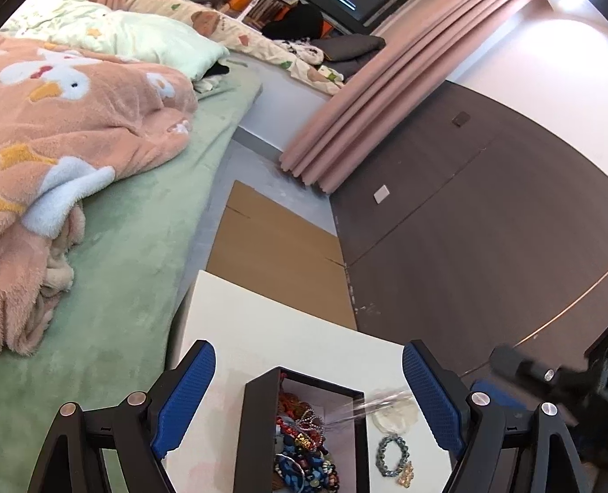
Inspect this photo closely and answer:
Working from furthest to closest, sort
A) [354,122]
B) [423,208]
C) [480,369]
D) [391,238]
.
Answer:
[354,122] → [391,238] → [423,208] → [480,369]

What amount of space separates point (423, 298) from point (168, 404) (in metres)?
0.987

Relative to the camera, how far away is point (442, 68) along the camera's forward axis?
1.160 metres

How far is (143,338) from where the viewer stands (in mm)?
198

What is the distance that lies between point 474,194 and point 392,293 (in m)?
0.528

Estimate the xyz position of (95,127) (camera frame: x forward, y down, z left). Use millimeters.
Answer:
(228, -148, 247)

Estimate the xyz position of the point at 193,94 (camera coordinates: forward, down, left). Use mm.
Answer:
(484, -334, 237)

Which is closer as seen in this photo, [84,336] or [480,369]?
[84,336]

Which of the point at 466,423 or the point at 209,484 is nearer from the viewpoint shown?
the point at 466,423

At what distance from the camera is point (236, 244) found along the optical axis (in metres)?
1.015

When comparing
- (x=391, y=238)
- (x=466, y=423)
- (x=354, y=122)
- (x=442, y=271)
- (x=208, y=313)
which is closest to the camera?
(x=466, y=423)

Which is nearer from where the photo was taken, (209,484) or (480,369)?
(209,484)

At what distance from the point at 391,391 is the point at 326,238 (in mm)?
1168

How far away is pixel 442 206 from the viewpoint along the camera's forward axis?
3.340ft

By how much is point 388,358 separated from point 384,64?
1.408m

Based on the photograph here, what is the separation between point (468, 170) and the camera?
0.963 m

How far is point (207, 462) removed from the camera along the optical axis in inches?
6.06

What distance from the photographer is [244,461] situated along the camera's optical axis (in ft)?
0.523

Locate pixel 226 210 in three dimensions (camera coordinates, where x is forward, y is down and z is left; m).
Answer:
(1.105, -0.153, 0.327)

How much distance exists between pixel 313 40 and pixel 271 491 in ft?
7.134

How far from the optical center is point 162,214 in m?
0.303

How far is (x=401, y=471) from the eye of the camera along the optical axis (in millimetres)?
246

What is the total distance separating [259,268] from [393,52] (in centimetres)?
129.4
